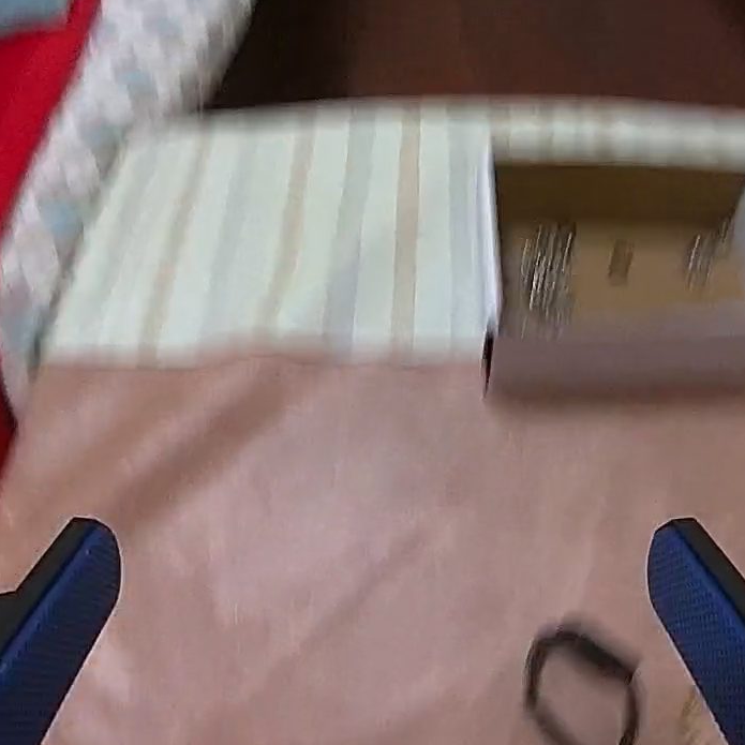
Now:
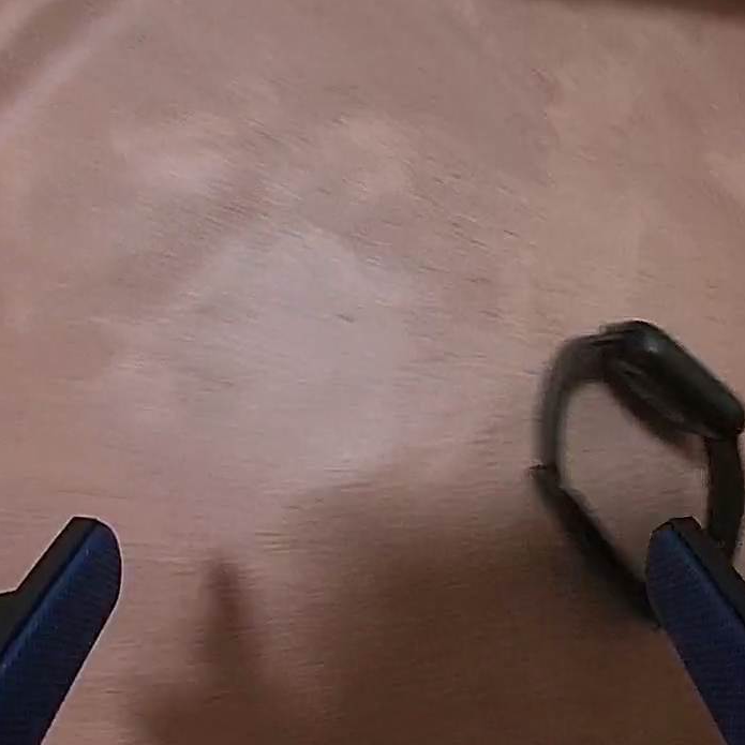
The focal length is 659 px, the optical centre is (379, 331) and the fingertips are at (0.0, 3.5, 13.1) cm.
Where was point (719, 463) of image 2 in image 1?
[628, 692]
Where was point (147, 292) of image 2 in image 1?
[305, 602]
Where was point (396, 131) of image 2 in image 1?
[445, 511]
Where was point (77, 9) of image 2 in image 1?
[245, 418]
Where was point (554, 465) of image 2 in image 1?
[534, 697]
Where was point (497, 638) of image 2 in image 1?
out of view
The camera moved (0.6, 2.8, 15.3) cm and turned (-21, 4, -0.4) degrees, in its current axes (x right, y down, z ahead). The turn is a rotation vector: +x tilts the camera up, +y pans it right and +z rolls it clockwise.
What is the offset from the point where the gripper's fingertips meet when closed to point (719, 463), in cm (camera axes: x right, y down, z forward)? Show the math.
In image 1: (628, 692)
Lens distortion: too large to triangulate
Depth ~ 15.1 cm
Right of the camera ~ 8.8 cm
Down from the camera ~ 3.4 cm
Offset = (right, down, depth) - fingertips = (8.8, 3.4, 15.1) - (0.0, 3.5, 13.1) = (8.8, -0.1, 2.0) cm
Between the fingers? no
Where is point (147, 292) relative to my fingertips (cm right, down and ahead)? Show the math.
In image 1: (305, 602)
Lens distortion: significant, but it mostly cancels in the depth
Without the rotation = (305, 602) rotated by (21, -4, 0.4) degrees = (264, 347)
Disparity in x = 264 - 147 = 117 px
Pixels from centre = 264 - 379 = -115 px
Depth = (focal length * move right - pixels from centre * move ahead) / disparity = (659 * 0.6 - (-115) * 15.3) / 117 = (395.4 - (-1759.5)) / 117 = 2154.9 / 117 = 18.4 cm
Right of the camera ~ -6.8 cm
Down from the camera ~ -1.2 cm
Offset = (right, down, depth) - fingertips = (-6.8, -1.2, 18.4) - (0.0, 3.5, 13.1) = (-6.8, -4.7, 5.3) cm
Between the fingers? no
